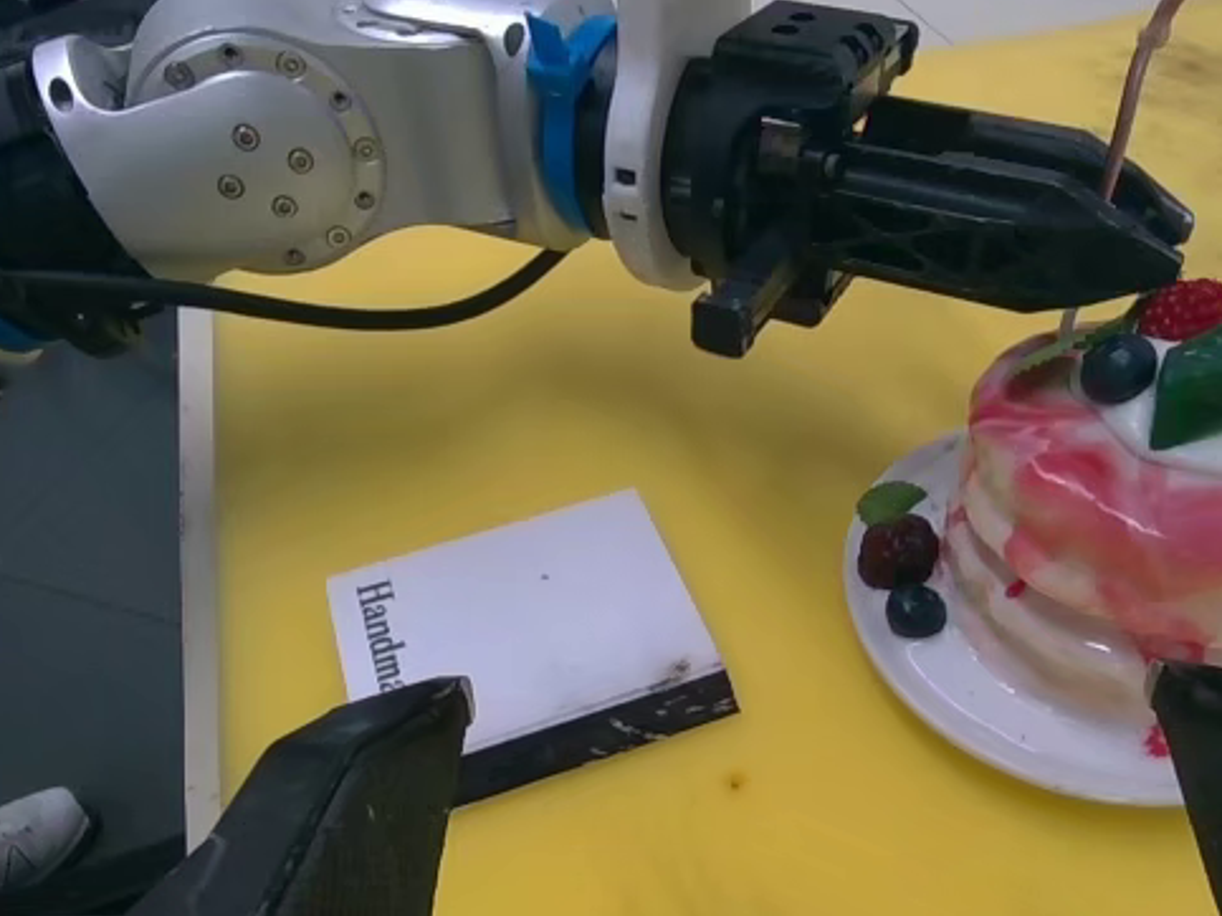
Input: What would you say the width of the dark berry near (1117, 370) is? Measure in centimetres.
Output: 1.5 centimeters.
Input: distance from camera to the dark berry near (1117, 370)?
A: 13.8 centimeters
B: 19.3 centimeters
Output: B
